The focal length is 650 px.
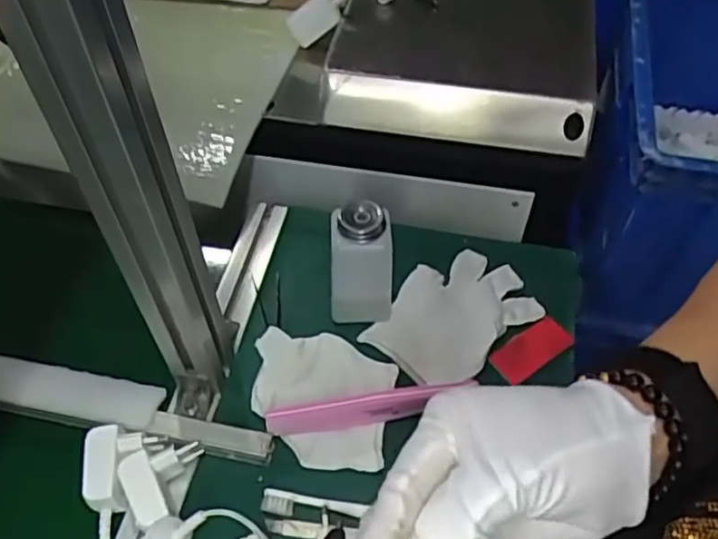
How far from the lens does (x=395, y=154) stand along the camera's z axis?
0.717 metres

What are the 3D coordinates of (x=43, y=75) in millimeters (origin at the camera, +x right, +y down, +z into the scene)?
(-146, -90, 301)

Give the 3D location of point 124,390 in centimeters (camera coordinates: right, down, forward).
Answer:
(-19.3, 9.9, 53.8)

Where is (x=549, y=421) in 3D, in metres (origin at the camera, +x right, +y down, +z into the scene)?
(0.075, 0.059, 0.256)

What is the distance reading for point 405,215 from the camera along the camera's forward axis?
2.669ft

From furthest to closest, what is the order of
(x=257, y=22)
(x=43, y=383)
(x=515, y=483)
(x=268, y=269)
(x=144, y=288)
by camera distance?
1. (x=257, y=22)
2. (x=268, y=269)
3. (x=43, y=383)
4. (x=144, y=288)
5. (x=515, y=483)

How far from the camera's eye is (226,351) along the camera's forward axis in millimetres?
569

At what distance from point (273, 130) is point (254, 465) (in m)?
0.370

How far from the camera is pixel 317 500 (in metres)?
0.502

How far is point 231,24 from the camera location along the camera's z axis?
2.596 feet

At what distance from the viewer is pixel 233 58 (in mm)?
797

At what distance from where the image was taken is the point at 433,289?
0.623 metres

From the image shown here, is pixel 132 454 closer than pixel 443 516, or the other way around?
pixel 443 516

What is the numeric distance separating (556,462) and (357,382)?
1.086 ft

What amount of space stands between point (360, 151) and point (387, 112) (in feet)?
0.905

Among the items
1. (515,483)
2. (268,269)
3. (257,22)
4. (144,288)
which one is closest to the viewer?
(515,483)

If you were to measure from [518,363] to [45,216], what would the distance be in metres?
0.486

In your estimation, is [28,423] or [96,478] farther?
[28,423]

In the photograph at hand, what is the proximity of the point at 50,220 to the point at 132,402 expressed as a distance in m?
0.241

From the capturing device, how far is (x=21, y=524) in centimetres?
55.6

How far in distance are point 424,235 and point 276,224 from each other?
0.153m

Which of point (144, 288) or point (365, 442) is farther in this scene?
point (365, 442)

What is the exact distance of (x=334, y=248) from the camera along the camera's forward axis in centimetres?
53.2
